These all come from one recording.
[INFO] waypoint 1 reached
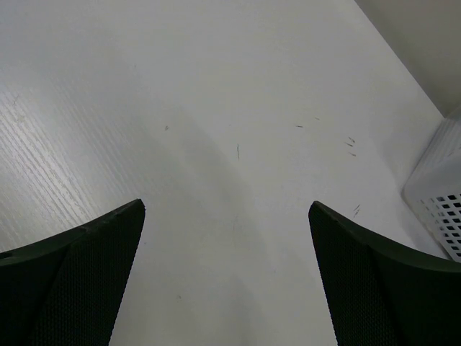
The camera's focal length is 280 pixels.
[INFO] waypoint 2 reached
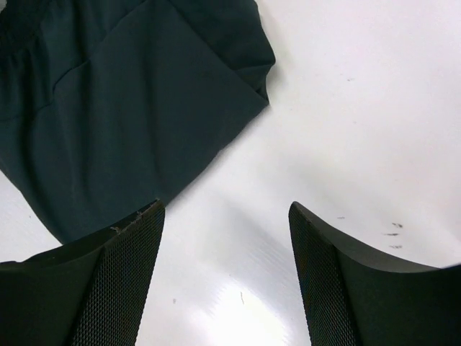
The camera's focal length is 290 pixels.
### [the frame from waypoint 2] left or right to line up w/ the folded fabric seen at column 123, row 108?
Left

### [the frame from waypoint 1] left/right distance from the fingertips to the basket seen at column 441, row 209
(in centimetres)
25 cm right

